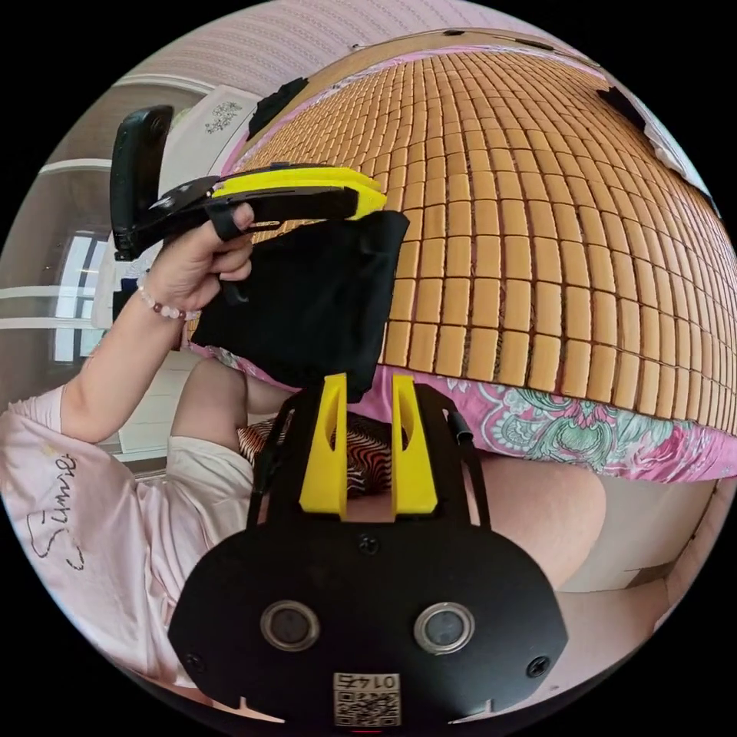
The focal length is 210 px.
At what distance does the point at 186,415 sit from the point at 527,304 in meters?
0.61

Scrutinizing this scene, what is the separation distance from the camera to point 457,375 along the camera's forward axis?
175 mm

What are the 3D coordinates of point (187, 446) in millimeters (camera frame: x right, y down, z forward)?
(-370, 144, 333)

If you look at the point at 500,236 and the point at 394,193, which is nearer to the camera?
the point at 500,236

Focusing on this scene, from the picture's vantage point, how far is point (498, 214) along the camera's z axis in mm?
144

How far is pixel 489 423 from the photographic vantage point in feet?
0.56

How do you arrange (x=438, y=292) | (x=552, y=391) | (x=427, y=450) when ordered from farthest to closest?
1. (x=438, y=292)
2. (x=552, y=391)
3. (x=427, y=450)

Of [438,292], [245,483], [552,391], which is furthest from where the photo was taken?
[245,483]

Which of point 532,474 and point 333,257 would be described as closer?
point 532,474

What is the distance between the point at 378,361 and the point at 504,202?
20.6cm

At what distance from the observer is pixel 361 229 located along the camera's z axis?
0.20 metres

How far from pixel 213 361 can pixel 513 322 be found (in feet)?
2.20

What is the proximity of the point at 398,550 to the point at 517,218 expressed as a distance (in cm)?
24.3

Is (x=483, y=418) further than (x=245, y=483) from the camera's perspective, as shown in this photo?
No

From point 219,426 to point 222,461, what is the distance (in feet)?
0.32

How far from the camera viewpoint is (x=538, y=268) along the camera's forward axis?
13.2cm

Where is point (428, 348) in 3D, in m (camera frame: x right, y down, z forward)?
(0.054, -0.024, 0.189)

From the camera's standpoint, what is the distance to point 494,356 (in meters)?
0.16

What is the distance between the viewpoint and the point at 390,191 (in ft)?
0.68

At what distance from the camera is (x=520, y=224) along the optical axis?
0.442 ft

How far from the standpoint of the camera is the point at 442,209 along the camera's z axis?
0.573 ft

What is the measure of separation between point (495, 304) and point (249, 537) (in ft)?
0.67

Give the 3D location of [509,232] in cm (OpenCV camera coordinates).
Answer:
(12.5, -12.7, 14.2)
